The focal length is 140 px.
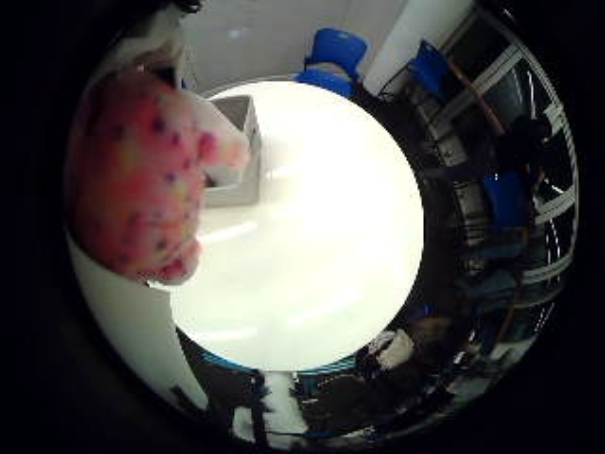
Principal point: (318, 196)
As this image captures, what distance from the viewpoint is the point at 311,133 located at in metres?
0.463

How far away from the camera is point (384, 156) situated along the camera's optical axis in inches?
20.11

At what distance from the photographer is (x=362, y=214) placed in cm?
42.3

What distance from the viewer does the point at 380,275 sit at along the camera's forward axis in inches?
15.08

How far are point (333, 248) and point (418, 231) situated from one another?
342mm

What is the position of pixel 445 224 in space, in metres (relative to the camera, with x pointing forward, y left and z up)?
(1.480, -1.665, -0.414)

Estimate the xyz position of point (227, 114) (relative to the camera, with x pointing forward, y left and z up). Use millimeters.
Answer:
(296, 244, 206)

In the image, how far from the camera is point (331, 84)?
0.993 metres

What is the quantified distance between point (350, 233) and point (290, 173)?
0.824 ft

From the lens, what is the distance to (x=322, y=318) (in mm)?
314

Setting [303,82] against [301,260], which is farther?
[303,82]

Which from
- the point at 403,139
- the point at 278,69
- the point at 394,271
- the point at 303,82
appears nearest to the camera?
the point at 394,271

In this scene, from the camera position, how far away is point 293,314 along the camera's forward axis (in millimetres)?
303

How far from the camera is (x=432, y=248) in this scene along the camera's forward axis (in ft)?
4.352

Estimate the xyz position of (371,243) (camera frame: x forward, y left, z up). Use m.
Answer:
(0.406, -0.154, -0.152)

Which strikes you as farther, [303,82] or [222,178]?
[303,82]

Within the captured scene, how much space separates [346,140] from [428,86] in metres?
1.264

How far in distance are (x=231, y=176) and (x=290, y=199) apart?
0.182 m

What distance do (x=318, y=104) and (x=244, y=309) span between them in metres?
0.726

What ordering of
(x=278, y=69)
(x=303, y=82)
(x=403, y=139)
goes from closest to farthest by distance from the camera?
(x=303, y=82) < (x=278, y=69) < (x=403, y=139)

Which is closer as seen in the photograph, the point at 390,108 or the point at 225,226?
the point at 225,226

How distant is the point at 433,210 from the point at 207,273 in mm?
2112

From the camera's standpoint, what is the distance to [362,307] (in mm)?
343
